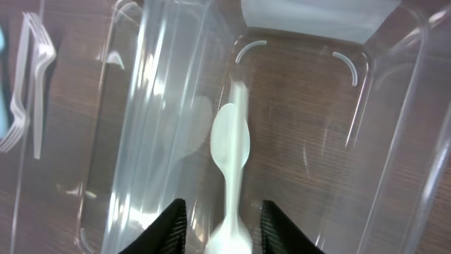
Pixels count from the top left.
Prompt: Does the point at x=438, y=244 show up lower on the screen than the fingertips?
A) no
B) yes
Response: B)

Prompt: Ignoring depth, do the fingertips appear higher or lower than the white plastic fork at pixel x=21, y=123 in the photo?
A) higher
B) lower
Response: B)

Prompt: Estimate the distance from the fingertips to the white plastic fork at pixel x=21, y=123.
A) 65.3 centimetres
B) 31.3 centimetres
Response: B)

